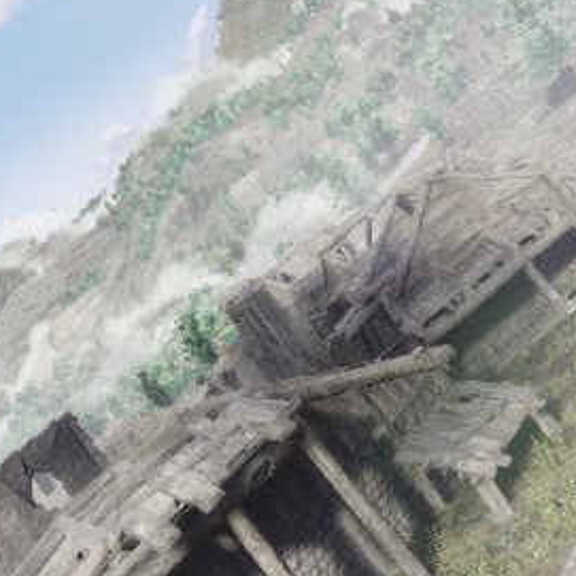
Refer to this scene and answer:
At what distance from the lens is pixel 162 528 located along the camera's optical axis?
573 inches

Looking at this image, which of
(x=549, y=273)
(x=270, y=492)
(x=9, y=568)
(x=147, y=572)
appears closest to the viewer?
(x=147, y=572)

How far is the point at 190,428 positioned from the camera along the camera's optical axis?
1816 centimetres

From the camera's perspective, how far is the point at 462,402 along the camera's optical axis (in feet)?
67.6

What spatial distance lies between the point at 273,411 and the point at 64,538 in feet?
26.2

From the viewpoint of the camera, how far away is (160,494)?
16.2 metres

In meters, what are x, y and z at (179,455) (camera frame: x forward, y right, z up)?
(17.49, -2.53, -3.75)

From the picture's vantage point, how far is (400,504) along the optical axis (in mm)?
19487

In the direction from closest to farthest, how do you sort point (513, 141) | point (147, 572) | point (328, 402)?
point (147, 572) → point (328, 402) → point (513, 141)

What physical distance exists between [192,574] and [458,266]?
14.4 metres

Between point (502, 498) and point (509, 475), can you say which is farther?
point (509, 475)

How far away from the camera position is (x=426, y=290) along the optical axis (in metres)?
26.5

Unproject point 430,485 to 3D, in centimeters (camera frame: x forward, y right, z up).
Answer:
(1922, 377, -491)

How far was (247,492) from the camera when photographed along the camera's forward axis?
1573 cm

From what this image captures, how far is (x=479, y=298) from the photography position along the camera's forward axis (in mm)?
24331

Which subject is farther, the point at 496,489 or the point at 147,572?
the point at 496,489

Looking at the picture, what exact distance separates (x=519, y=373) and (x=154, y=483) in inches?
494

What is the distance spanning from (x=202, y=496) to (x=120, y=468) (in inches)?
341

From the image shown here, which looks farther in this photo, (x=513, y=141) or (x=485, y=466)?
(x=513, y=141)

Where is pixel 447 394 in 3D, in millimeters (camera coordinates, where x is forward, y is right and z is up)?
(20546, 4626, -2842)

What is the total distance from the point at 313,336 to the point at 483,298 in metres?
37.3

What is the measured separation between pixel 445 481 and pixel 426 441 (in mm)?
1553

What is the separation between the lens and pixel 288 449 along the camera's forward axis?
53.4 ft
